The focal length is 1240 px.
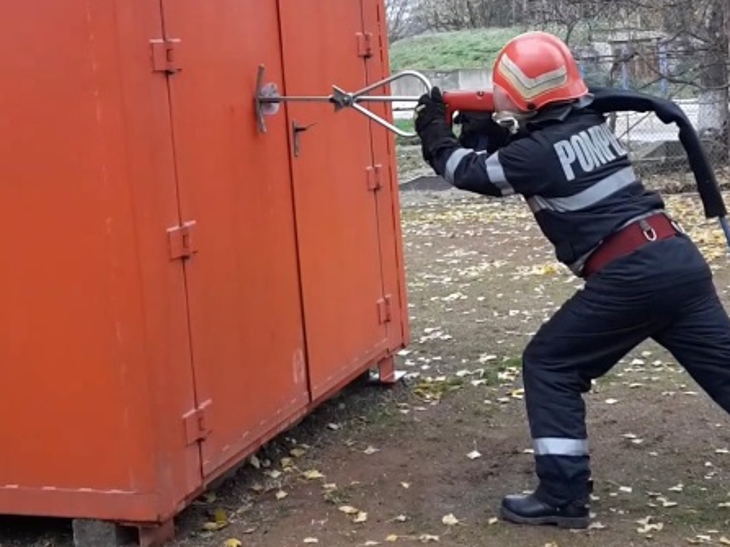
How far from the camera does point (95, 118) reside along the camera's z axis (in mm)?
3672

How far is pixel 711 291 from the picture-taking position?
4.08 m

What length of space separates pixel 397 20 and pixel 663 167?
27.5 meters

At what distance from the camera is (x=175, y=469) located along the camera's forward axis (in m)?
3.93

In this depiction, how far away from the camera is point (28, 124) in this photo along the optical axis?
374 centimetres

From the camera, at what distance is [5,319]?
3.88 m

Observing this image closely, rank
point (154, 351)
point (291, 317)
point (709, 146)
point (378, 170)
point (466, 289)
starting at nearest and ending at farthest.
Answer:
point (154, 351) < point (291, 317) < point (378, 170) < point (466, 289) < point (709, 146)

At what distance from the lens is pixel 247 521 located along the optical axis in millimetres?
4315

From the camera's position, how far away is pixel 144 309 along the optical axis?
3.74m

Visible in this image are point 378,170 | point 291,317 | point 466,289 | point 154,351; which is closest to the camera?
point 154,351

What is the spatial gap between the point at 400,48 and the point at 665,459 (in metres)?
27.0

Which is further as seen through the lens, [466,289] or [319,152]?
[466,289]

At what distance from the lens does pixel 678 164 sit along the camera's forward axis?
14.3 meters

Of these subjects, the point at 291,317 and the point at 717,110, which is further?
the point at 717,110

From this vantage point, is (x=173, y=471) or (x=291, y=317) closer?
(x=173, y=471)

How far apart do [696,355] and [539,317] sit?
341cm

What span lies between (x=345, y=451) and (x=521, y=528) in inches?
45.4

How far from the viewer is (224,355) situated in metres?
4.27

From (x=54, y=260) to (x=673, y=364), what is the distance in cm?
351

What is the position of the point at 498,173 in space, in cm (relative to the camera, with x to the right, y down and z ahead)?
(43, -32, 394)

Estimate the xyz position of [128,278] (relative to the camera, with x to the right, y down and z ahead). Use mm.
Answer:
(-714, 15, 3722)

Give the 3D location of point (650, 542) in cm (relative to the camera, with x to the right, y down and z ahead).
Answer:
(92, 86, 399)

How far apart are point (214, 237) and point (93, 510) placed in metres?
0.98
